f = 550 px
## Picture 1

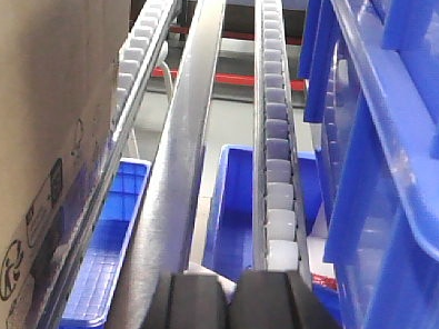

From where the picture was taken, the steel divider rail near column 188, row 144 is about 45.9 centimeters away.
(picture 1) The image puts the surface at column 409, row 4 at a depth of 26.8 centimeters.
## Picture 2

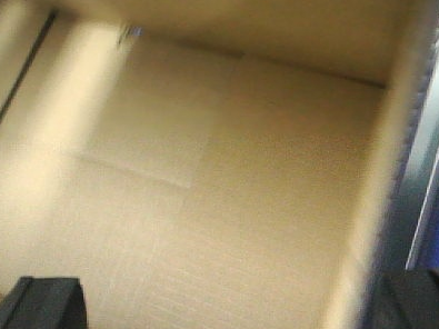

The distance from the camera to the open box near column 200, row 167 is 39.7 centimeters.
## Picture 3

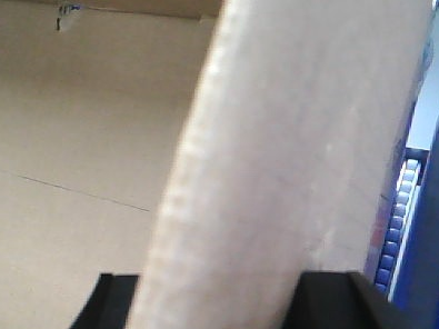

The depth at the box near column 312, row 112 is 9.7 centimeters.
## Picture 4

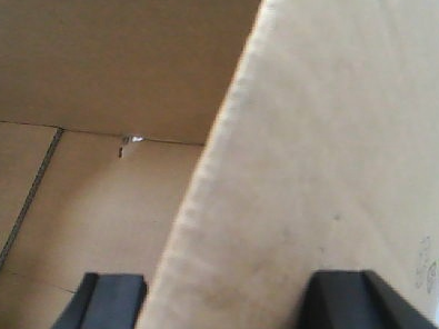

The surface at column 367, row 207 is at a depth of 13.4 centimeters.
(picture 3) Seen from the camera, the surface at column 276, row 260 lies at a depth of 9.2 centimeters.
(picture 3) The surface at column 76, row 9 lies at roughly 39.7 centimeters from the camera.
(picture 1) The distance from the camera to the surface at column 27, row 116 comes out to 23.6 centimeters.
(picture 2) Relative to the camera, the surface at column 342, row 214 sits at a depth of 36.0 centimeters.
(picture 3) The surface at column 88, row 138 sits 37.7 centimeters from the camera.
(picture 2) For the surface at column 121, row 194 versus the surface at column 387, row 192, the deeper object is the surface at column 121, row 194.
